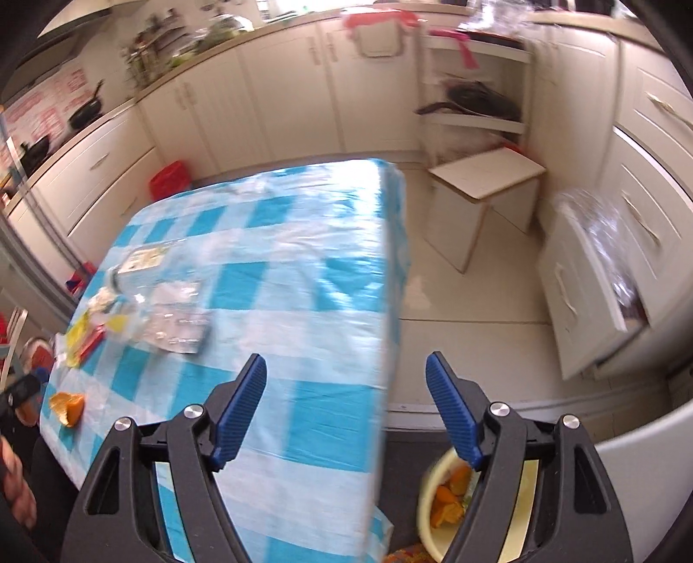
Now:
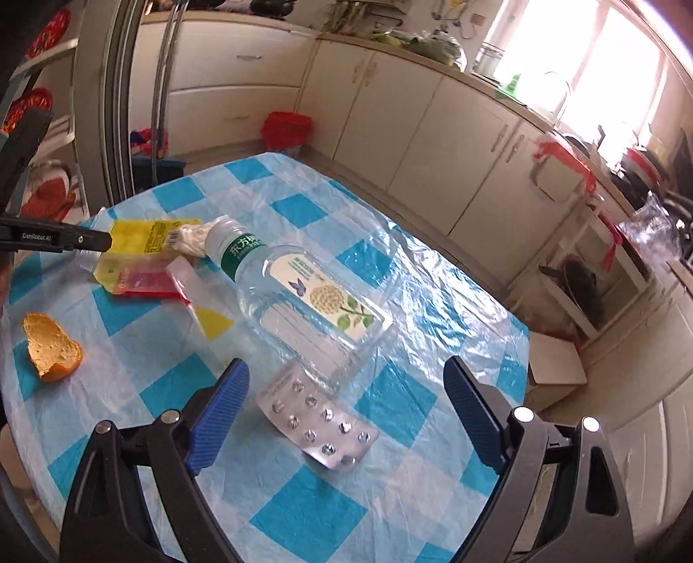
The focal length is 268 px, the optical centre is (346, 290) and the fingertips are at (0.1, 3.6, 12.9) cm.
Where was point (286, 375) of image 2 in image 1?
[157, 316]
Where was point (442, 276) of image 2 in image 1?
[266, 184]
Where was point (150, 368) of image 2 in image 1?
[111, 371]
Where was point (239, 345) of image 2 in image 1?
[138, 323]
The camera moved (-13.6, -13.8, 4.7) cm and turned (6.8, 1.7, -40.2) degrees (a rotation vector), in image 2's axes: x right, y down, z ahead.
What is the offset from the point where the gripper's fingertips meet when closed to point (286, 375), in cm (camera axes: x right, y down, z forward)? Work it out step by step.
In image 1: (157, 316)
Lens distortion: too large to triangulate
Estimated depth ≈ 17.0 cm
Right of the camera ≈ -4.0 cm
Down from the camera ≈ 5.7 cm
Offset = (right, down, depth) - fingertips = (-4.0, 5.7, 17.0) - (0.1, 3.6, 12.9) = (-4.1, 2.1, 4.1) cm
Between the fingers? no
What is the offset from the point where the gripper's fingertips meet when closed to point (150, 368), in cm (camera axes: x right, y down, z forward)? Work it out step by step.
In image 1: (111, 371)
Lens distortion: too large to triangulate
Estimated depth ≈ 14.6 cm
Right of the camera ≈ -13.9 cm
Down from the camera ≈ 5.6 cm
Offset = (right, down, depth) - fingertips = (-13.9, 5.6, 14.6) - (0.1, 3.6, 12.9) = (-14.0, 2.0, 1.7) cm
Between the fingers? no
